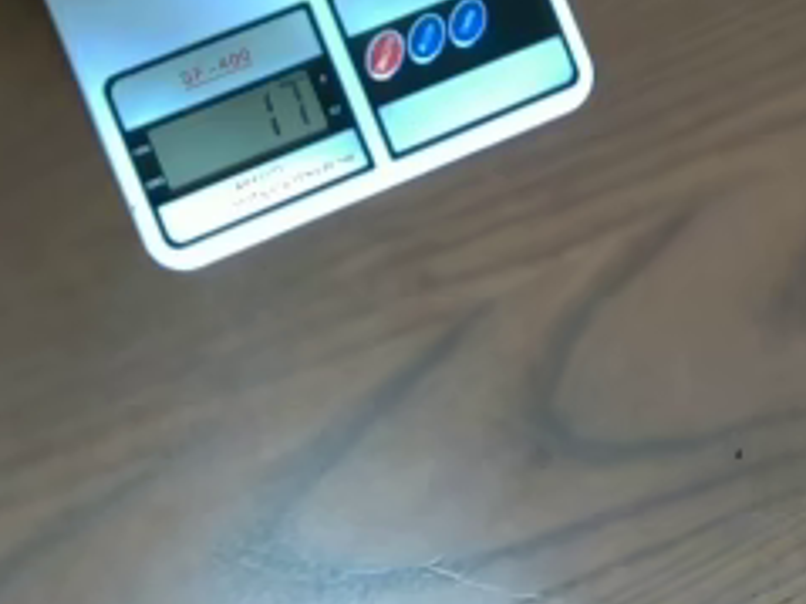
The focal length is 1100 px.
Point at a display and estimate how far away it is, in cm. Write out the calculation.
Pixel: (271, 116)
Edge pixels: (161, 161), (316, 96)
Size in pixels = √((316 - 161)² + (161 - 96)²) = 168 px
Physical size ≈ 5.1 cm
Depth = focal length · physical size / size in pixels = 1100 · 5.1 / 168 = 33.4 cm
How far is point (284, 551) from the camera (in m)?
0.328
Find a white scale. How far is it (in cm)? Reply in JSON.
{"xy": [315, 28], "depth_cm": 33.7}
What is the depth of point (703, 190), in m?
0.363
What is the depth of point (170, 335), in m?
0.336
